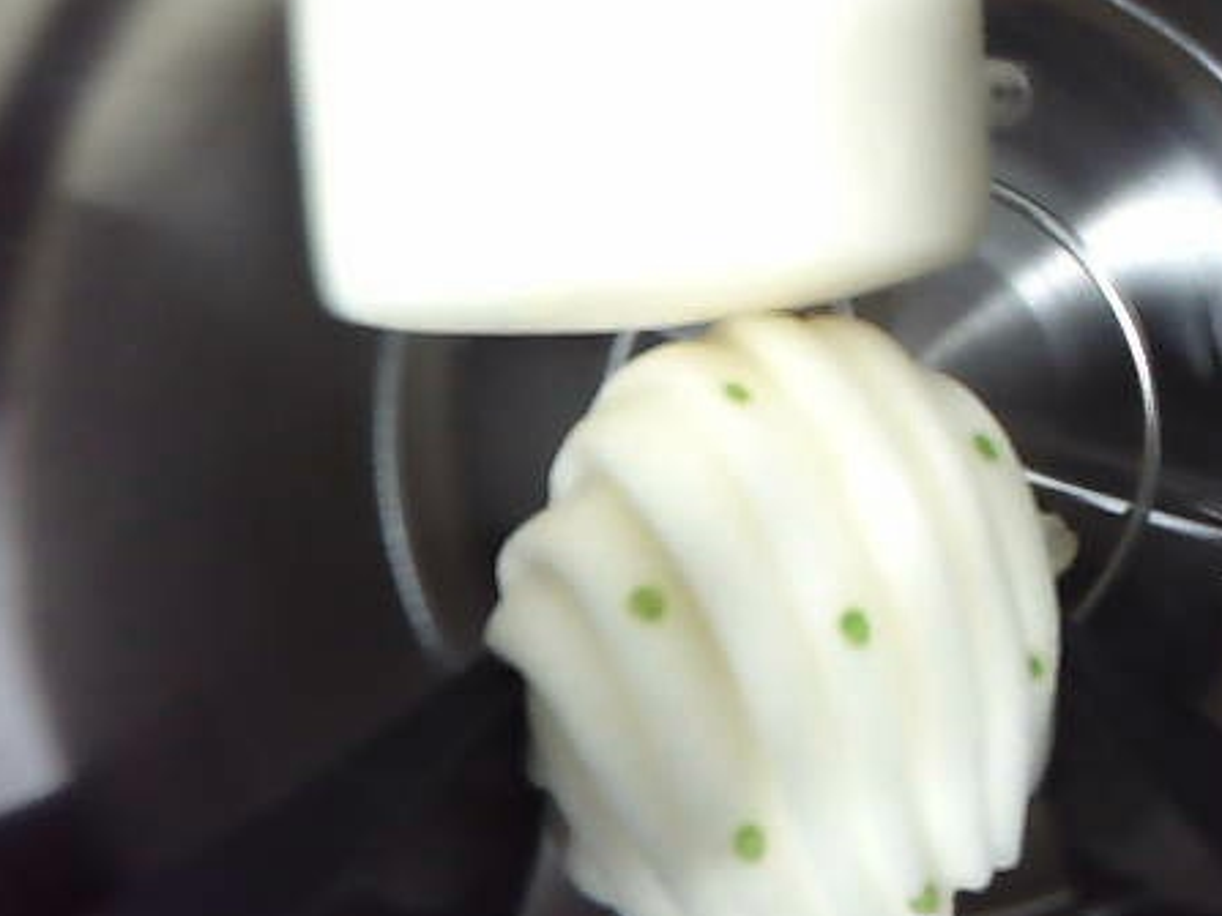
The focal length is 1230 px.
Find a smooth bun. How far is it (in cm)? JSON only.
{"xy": [638, 80], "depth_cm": 9.3}
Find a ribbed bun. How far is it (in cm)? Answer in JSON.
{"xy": [796, 668], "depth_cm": 9.3}
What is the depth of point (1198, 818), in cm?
8.3
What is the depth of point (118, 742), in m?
0.111
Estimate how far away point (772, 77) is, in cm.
9.5
